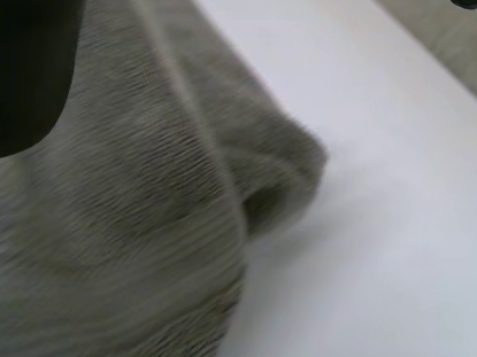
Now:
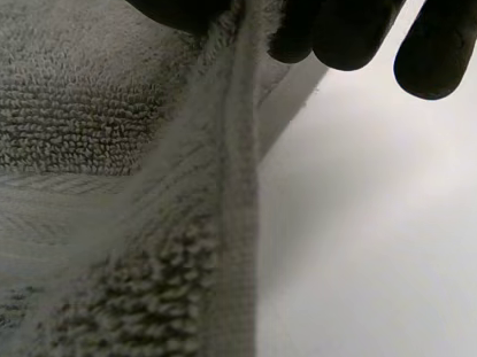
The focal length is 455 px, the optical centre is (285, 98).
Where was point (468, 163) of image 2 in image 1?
[426, 282]
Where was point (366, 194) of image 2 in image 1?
[323, 344]
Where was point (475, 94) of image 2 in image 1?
[426, 197]
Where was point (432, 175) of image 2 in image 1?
[391, 304]
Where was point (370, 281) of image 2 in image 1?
out of view
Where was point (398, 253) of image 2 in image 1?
out of view
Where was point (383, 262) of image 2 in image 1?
out of view
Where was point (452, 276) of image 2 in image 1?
out of view
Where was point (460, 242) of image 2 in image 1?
out of view
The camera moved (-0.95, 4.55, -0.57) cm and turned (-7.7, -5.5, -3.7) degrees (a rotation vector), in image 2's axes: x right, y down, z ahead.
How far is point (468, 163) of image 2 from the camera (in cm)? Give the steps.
Same point in image 1: (426, 282)
Lens distortion: small
With the camera's turn undone = (426, 282) rotated by (7.7, 5.5, 3.7) degrees = (458, 229)
Parallax in y = 229 - 163 = 66 px
Pixels from centre = 229 - 98 = 131 px
Depth = (focal length * move down - pixels from centre * move ahead) / parallax = (455 * 4.55 - 131 * (-0.57)) / 66 = (2070.25 - (-74.67)) / 66 = 2144.92 / 66 = 32.5 cm
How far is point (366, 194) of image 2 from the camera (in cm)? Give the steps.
Same point in image 1: (323, 344)
Lens distortion: small
With the camera's turn undone = (323, 344) rotated by (7.7, 5.5, 3.7) degrees = (350, 275)
Parallax in y = 275 - 194 = 81 px
Pixels from centre = 275 - 98 = 177 px
Depth = (focal length * move down - pixels from centre * move ahead) / parallax = (455 * 4.55 - 177 * (-0.57)) / 81 = (2070.25 - (-100.89)) / 81 = 2171.14 / 81 = 26.8 cm
